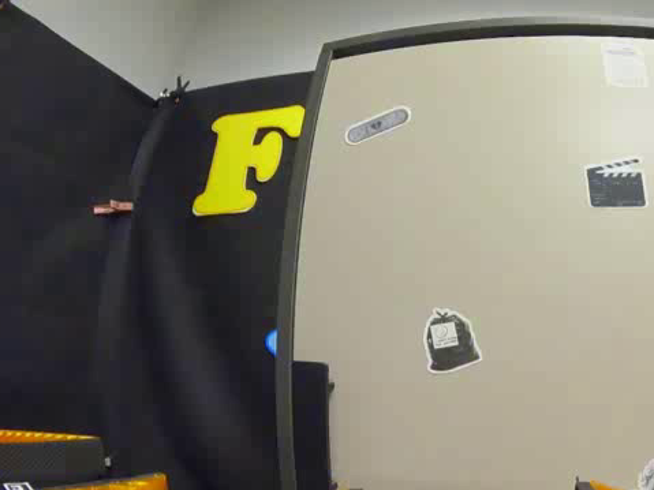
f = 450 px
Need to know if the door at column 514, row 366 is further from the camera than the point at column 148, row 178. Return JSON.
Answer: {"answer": false}
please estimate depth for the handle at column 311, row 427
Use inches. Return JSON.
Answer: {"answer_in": 13.0}
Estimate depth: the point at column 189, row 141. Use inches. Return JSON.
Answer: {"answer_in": 50.0}
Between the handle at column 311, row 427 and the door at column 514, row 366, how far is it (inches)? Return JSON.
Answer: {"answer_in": 6.8}
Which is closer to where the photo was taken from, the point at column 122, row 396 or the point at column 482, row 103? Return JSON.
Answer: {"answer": "point at column 482, row 103"}
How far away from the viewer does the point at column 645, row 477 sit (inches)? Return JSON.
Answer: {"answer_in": 7.8}
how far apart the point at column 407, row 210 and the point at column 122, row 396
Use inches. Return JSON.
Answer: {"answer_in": 39.6}
